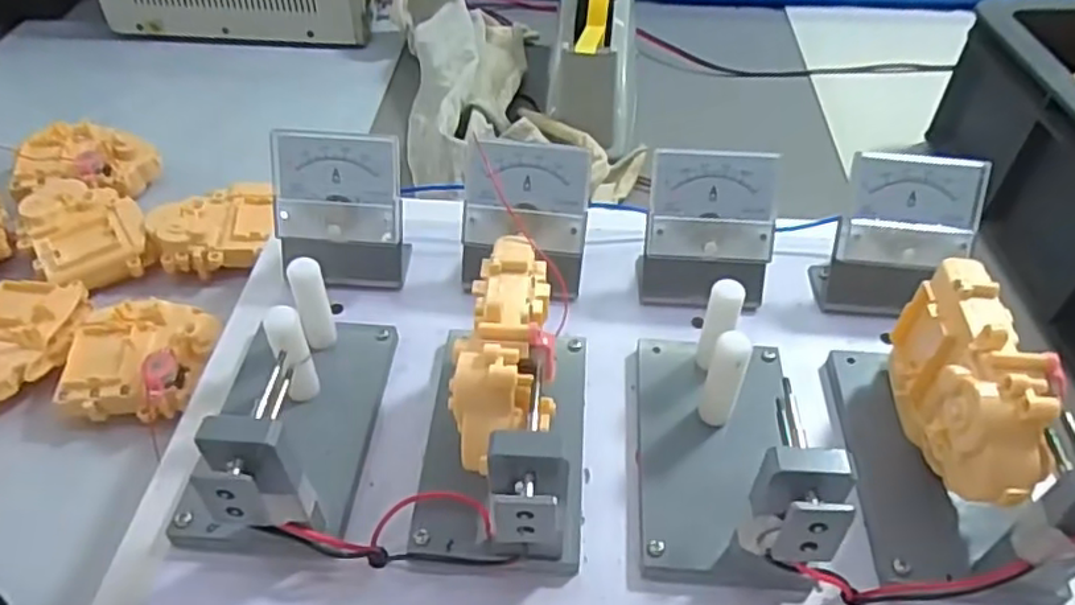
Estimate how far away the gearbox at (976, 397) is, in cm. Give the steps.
Edges: (976, 259), (976, 501)
True size ≈ 9.9 cm
Size in pixels = 501 - 259 = 242 px
Focal length ≈ 740 px
Depth = focal length * true size / size in pixels = 740 * 9.9 / 242 = 30.3 cm
